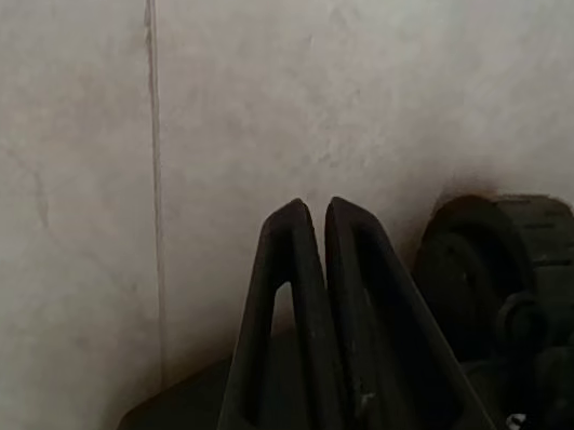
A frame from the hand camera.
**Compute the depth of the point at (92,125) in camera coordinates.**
It's 37.0 centimetres away.

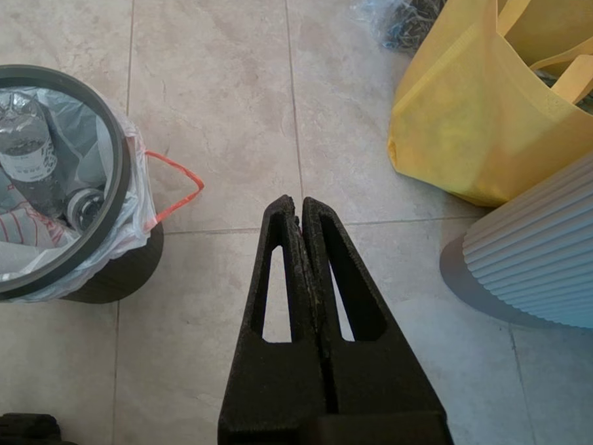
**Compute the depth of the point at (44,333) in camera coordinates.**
It's 61.9 centimetres away.

